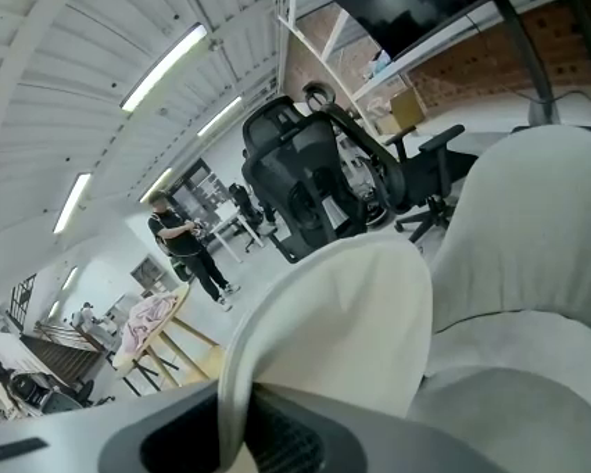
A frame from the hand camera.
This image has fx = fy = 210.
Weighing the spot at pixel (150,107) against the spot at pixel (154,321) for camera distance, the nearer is the spot at pixel (154,321).
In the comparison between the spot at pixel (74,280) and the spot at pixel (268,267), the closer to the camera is the spot at pixel (268,267).
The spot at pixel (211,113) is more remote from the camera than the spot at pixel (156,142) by 0.61 meters.
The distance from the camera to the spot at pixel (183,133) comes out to 4.13 meters.
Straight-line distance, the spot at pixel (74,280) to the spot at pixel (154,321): 5.05 meters.
